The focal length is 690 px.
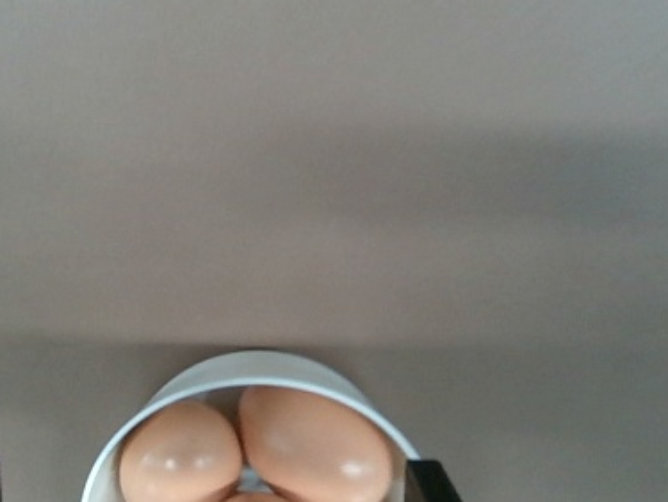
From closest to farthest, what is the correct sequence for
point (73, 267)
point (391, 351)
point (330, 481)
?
point (330, 481) < point (73, 267) < point (391, 351)

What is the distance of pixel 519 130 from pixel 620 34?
4.4 cm

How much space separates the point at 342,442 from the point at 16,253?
0.430 ft

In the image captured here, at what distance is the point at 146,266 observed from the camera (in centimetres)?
24.2

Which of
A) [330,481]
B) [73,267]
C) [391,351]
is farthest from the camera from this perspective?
[391,351]

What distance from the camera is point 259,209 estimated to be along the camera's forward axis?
240 millimetres

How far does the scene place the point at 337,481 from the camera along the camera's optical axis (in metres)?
0.213

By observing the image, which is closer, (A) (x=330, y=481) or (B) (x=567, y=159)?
(A) (x=330, y=481)

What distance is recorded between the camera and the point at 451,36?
229 millimetres

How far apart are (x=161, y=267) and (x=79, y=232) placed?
0.104 ft

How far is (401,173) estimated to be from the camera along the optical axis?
9.49 inches

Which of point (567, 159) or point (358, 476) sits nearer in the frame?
point (358, 476)

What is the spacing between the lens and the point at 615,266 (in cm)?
25.9

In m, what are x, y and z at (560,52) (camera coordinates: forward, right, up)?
(0.234, 0.074, 0.066)

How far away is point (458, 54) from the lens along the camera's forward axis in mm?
231

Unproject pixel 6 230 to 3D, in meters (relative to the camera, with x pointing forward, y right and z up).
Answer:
(0.233, -0.116, 0.007)

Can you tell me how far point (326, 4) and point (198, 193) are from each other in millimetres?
76

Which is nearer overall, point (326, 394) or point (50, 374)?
point (326, 394)

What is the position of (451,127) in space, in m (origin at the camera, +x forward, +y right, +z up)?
(0.238, 0.039, 0.042)

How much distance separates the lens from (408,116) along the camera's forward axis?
0.774 ft

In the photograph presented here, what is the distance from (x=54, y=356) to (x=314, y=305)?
0.324 feet

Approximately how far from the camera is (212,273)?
24.5cm

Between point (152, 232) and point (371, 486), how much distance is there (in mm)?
111
